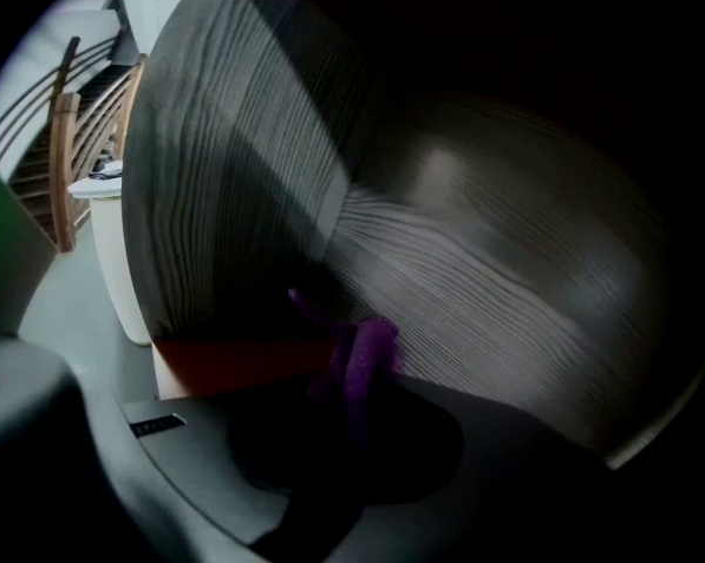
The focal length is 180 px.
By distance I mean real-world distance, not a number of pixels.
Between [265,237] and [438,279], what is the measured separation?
0.351 feet

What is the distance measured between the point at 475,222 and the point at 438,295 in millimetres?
46

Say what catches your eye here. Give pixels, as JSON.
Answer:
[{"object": "purple cloth", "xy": [370, 347]}]

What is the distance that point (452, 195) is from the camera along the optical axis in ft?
0.28

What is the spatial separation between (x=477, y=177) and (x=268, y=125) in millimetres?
109

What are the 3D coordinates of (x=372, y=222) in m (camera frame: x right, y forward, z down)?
(0.014, 0.119, -0.041)

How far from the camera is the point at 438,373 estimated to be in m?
0.10

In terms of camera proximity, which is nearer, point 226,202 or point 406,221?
point 226,202

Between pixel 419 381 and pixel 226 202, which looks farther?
pixel 419 381

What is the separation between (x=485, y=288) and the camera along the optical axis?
0.270ft

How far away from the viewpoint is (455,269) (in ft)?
0.30

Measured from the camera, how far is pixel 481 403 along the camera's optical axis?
9.9cm

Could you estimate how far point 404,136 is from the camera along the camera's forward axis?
94mm

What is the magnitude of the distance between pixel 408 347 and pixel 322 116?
0.15 m

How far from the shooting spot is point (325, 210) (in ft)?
0.40

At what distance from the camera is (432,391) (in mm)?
110

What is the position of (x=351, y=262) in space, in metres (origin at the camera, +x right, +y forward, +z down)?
(-0.001, 0.134, -0.014)
